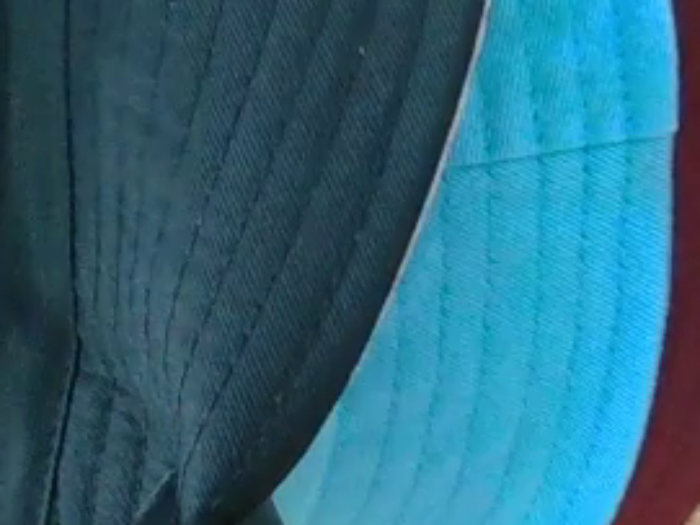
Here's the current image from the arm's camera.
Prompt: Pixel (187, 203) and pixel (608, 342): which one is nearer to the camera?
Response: Pixel (187, 203).

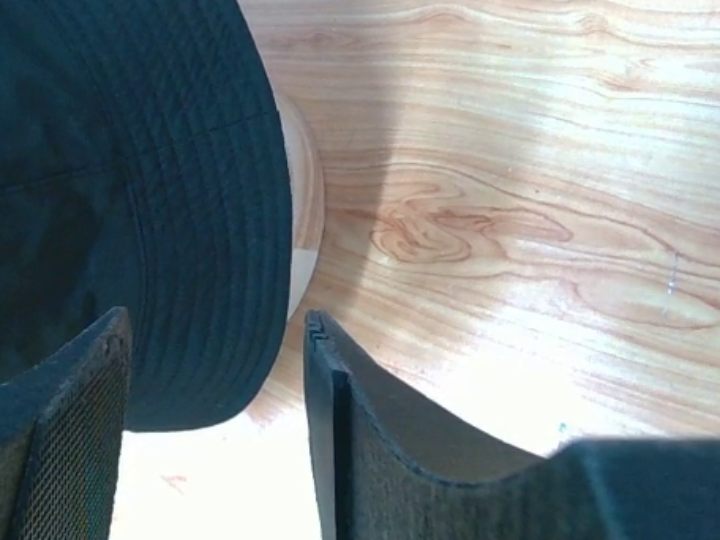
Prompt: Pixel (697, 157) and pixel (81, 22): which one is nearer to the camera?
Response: Pixel (81, 22).

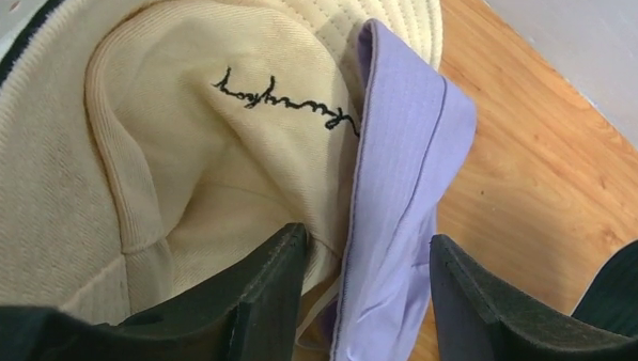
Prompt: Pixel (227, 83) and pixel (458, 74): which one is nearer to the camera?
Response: Pixel (227, 83).

